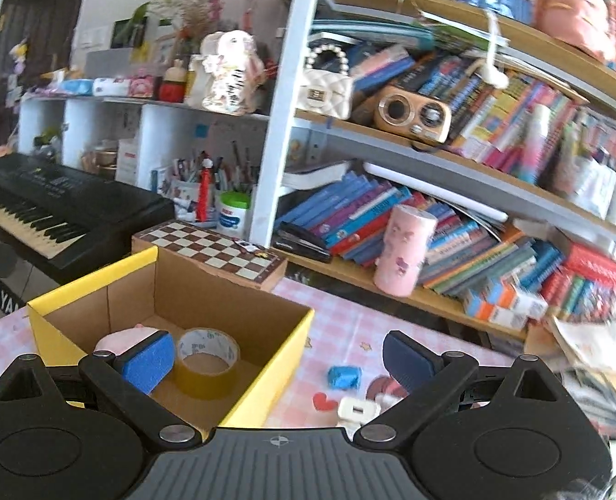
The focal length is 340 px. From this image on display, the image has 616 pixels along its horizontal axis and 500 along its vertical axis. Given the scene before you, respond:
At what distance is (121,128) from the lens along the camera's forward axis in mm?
1068

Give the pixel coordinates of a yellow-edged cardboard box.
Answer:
(276, 352)

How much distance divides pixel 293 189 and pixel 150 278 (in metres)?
0.393

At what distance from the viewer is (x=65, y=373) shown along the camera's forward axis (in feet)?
0.230

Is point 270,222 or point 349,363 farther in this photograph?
point 270,222

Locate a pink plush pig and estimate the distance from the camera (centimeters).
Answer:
[118,338], 31.2 centimeters

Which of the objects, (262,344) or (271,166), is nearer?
(262,344)

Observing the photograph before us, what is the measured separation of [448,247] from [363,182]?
22.1 cm

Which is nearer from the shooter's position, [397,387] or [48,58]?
[397,387]

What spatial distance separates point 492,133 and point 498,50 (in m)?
0.169

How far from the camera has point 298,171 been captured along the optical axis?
0.680 metres

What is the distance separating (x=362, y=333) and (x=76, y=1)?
68.94 inches

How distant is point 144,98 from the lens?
2.490 feet

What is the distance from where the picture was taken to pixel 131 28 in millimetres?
871

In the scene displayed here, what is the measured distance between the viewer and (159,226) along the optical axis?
2.210 feet

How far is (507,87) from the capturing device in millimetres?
535

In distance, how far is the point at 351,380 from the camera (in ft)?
1.398

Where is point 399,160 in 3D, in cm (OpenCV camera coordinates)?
(21.4, -20.5, 75.4)

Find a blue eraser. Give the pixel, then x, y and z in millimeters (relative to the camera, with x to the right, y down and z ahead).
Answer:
[343,377], at (49, 165, 422)

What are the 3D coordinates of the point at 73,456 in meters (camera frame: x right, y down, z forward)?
(-0.039, 0.036, 0.040)
